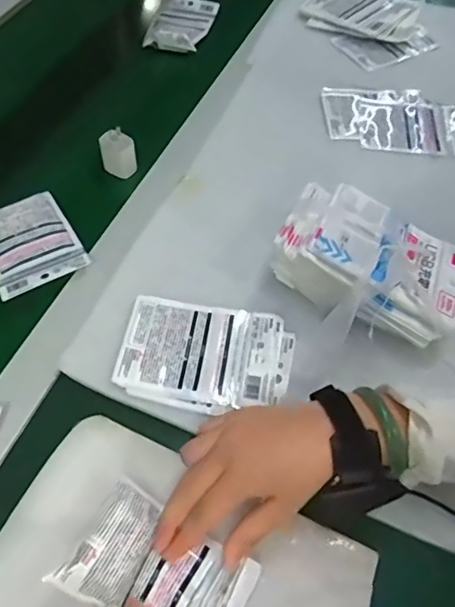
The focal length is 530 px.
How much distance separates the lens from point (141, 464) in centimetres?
45.2

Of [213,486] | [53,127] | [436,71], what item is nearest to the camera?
[213,486]

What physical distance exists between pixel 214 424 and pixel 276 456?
0.178 ft

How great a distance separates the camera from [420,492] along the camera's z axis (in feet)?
1.45

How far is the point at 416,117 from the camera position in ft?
2.27

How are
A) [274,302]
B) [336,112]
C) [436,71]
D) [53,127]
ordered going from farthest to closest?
[53,127]
[436,71]
[336,112]
[274,302]

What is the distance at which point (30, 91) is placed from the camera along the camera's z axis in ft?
3.39

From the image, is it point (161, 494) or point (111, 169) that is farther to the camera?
point (111, 169)

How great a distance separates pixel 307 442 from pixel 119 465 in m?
0.16

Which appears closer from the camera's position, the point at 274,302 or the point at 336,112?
the point at 274,302

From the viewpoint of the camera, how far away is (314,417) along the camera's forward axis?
0.41 m

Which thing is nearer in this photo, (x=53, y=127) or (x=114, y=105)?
(x=114, y=105)

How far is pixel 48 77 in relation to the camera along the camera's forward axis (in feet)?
3.34

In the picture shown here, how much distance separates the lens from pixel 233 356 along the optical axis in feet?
1.64

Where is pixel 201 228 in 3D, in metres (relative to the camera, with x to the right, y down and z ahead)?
(-0.029, -0.084, 0.584)

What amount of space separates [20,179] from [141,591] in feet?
3.17

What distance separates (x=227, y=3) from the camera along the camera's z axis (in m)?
1.64

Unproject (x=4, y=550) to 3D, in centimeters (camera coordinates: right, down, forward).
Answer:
(-17.5, 19.2, 41.8)

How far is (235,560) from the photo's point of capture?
39.6cm

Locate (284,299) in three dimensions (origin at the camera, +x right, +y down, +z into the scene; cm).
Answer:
(5.7, -0.5, 53.8)

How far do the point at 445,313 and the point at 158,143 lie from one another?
68.1 cm

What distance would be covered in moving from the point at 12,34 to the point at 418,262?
89.9cm

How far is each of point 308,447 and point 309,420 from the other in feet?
0.08
